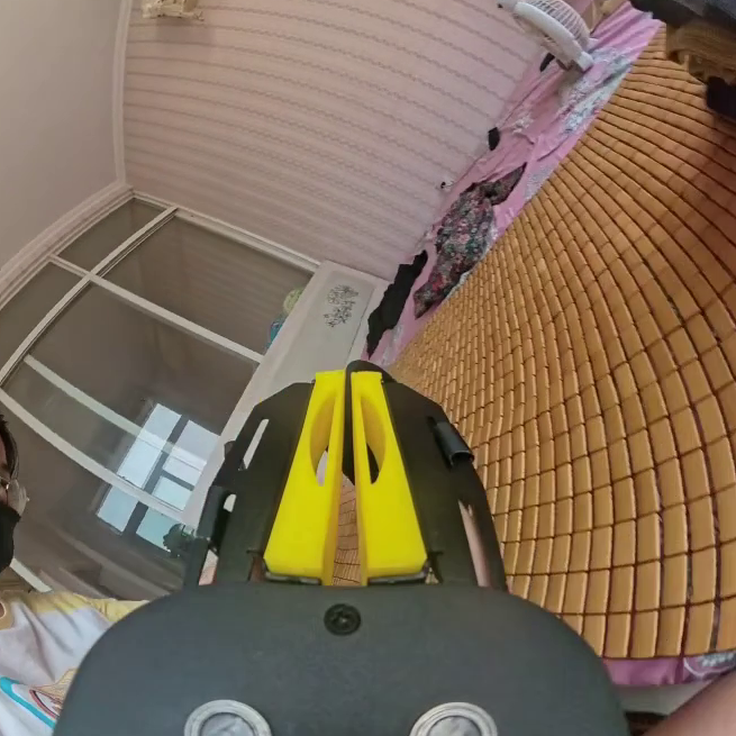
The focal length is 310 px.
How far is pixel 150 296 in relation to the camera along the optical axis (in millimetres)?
1567

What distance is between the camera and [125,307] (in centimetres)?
145.7

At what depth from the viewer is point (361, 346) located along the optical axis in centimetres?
171.4

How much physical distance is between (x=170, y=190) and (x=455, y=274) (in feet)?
7.328

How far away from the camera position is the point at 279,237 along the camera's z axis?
2.019 metres

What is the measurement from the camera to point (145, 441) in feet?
3.933

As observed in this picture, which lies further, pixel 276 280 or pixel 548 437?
pixel 276 280

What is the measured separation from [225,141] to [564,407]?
2.178m

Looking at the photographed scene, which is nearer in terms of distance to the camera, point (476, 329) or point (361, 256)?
point (476, 329)

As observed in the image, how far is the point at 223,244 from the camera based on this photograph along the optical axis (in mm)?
1991

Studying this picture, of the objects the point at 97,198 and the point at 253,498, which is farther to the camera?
the point at 97,198

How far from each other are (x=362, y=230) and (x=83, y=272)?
1796 millimetres

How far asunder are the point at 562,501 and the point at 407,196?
1.756m

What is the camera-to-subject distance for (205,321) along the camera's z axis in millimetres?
1638

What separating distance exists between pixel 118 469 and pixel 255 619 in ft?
5.051

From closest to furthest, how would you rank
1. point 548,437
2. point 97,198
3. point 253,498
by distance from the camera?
point 253,498 < point 548,437 < point 97,198

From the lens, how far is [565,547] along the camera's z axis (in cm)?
23.0

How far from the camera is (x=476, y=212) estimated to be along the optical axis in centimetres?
81.2

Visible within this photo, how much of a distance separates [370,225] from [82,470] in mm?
2027

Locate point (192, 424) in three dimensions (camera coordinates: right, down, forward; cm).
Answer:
(-83.0, 26.7, 133.9)

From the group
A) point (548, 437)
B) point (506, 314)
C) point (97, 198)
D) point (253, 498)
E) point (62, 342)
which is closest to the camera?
point (253, 498)

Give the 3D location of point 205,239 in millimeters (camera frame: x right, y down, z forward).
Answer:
(-1143, -917, 1948)

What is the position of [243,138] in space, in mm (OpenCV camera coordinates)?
(-724, -1387, 1516)
